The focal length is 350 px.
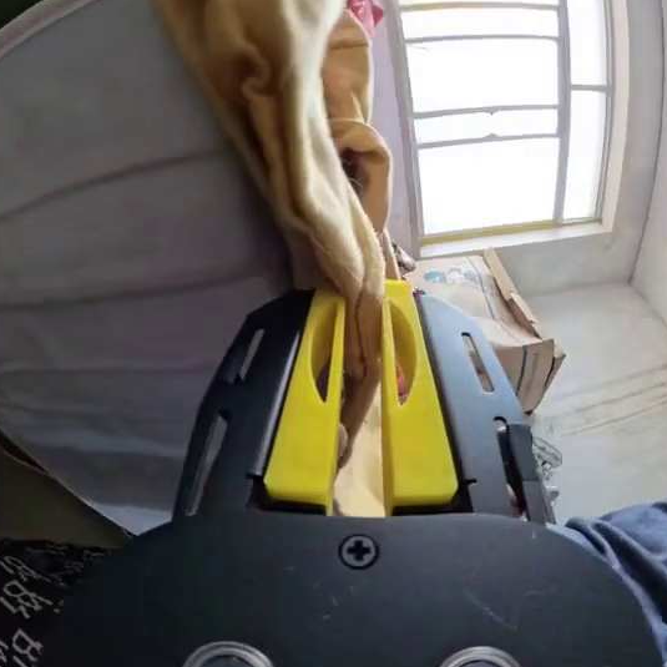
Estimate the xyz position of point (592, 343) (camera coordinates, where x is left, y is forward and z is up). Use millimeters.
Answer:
(-2050, 2339, -139)

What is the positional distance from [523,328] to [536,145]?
1533 millimetres

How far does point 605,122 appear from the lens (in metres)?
1.96

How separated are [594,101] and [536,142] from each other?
2.144 ft

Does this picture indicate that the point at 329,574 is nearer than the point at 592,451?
Yes

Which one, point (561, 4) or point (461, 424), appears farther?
point (561, 4)

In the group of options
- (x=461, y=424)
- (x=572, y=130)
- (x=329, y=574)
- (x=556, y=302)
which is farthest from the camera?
(x=556, y=302)

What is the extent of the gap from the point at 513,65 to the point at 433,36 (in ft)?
2.08

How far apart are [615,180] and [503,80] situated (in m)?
1.29

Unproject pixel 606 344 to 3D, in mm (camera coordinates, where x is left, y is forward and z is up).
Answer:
(-2160, 2290, -157)

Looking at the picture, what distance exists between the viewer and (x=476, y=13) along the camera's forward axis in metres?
1.60

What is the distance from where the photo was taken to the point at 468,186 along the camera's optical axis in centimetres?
249.3

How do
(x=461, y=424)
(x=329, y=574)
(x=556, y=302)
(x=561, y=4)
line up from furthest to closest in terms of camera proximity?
(x=556, y=302) → (x=561, y=4) → (x=461, y=424) → (x=329, y=574)

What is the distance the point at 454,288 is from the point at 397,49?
5.238 ft

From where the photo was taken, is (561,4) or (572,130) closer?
(561,4)

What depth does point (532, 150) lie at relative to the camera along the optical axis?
222.8 centimetres

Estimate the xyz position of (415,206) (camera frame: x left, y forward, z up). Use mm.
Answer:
(-601, 2395, 918)

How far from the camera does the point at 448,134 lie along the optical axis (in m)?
2.22

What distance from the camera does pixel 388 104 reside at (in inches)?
75.78

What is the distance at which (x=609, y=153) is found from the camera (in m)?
2.11

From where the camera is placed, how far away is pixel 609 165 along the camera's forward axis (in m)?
2.16

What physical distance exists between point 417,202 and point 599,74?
6.179 feet

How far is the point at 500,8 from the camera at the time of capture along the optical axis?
1.55m
